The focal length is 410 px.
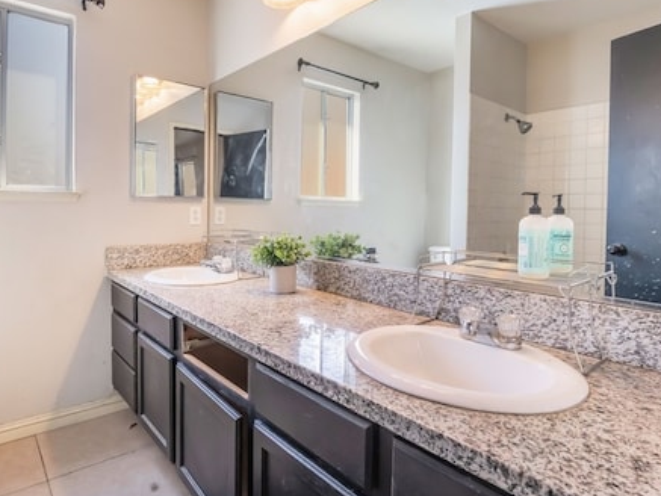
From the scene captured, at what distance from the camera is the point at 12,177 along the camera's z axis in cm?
191

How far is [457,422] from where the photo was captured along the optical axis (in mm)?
684

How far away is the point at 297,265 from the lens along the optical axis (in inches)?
69.7

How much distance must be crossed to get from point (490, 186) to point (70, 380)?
220 centimetres

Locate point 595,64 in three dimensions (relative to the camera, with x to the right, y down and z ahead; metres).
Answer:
(0.64, -0.45, 0.99)

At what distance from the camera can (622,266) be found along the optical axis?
98cm

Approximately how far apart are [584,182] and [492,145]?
281 mm

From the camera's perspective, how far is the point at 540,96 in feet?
3.54

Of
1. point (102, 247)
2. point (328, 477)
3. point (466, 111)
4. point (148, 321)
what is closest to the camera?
point (328, 477)

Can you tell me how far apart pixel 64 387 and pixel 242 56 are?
6.36 ft

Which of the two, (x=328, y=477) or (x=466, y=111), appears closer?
(x=328, y=477)

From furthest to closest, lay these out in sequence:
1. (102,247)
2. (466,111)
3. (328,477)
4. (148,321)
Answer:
(102,247), (148,321), (466,111), (328,477)

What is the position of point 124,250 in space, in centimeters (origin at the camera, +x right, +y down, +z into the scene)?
(-111, 1, 219)

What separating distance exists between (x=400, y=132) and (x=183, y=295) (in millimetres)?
1039

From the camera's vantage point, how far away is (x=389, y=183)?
1.56 m

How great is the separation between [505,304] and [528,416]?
0.47 m

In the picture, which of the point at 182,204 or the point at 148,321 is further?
the point at 182,204

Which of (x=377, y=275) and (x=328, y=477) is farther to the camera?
(x=377, y=275)

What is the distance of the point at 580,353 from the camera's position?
1.00 metres

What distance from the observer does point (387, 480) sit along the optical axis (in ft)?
2.52

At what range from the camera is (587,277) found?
103 centimetres

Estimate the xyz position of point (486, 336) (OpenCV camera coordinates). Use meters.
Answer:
(0.38, 0.21, 1.03)

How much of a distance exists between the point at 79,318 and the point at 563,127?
227 centimetres
